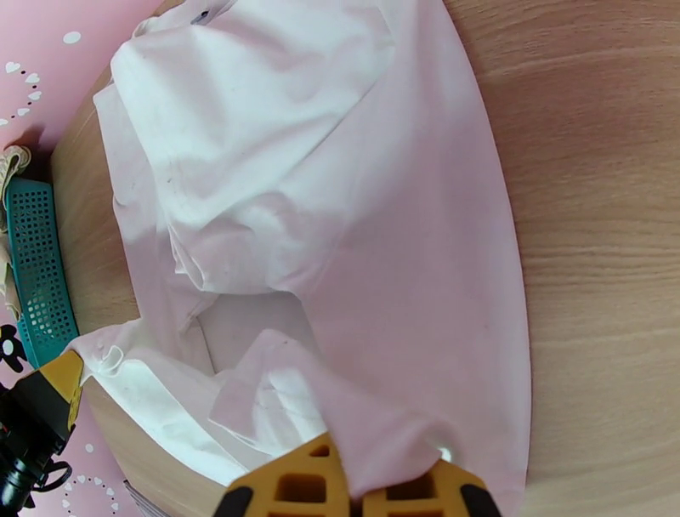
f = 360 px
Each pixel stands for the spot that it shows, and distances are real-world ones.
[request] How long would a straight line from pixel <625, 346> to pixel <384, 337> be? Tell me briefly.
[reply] roughly 0.127m
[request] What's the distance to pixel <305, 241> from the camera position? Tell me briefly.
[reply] About 0.191m from the camera.
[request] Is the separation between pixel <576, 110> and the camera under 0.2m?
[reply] yes
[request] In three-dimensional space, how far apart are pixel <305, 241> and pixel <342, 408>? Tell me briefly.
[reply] Close to 0.122m.
